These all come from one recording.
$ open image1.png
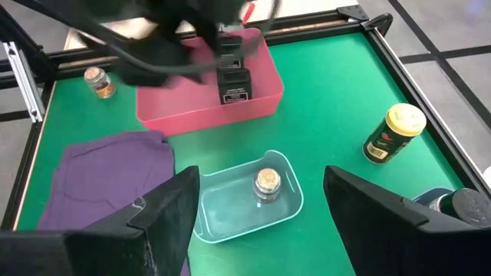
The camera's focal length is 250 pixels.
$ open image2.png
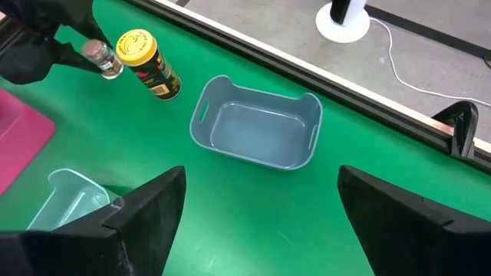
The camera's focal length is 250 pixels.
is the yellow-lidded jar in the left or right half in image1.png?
Right.

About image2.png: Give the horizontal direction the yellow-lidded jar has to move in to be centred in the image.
Right.

